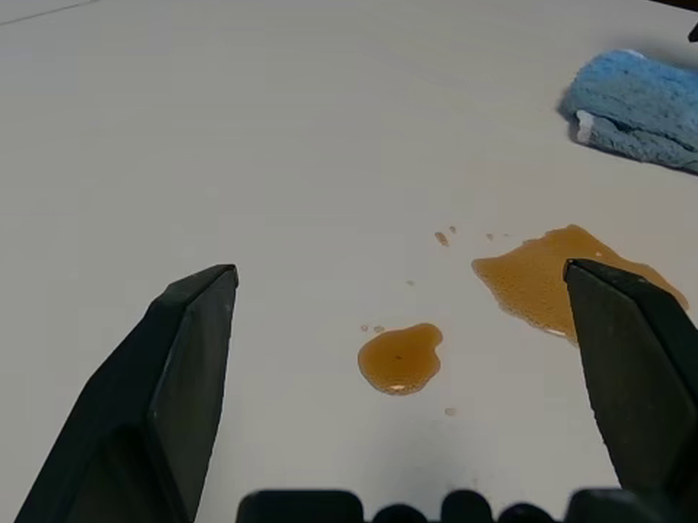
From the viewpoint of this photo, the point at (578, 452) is 8.1 in away.
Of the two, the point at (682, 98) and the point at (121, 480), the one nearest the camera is the point at (121, 480).
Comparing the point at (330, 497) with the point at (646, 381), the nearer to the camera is the point at (330, 497).
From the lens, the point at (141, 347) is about 3.5 in away.
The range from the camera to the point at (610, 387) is 4.0 in.
